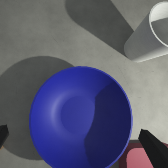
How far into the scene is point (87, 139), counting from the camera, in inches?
I'd estimate 9.2 in.

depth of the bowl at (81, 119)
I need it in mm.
Close to 238 mm.

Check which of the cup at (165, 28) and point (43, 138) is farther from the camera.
I think the cup at (165, 28).

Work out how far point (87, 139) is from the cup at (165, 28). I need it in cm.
About 28.0 cm.

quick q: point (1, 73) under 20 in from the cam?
yes

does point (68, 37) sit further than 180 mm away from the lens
yes

